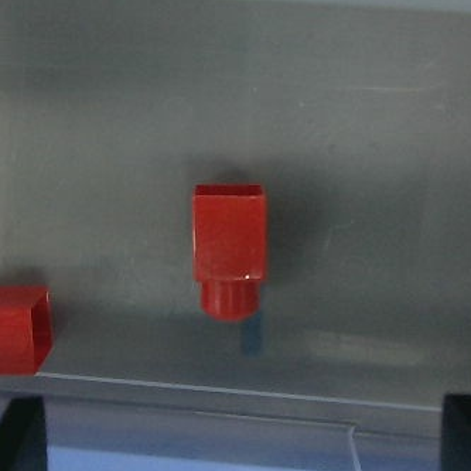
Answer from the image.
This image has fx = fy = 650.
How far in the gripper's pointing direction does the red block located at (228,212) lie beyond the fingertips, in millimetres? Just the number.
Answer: 114
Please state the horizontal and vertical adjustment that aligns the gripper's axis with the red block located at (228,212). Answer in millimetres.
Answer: right by 1 / up by 28
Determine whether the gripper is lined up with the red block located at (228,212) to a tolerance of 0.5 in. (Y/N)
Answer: N.
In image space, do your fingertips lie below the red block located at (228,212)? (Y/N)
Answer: Y.
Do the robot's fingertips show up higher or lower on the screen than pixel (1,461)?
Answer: Higher.
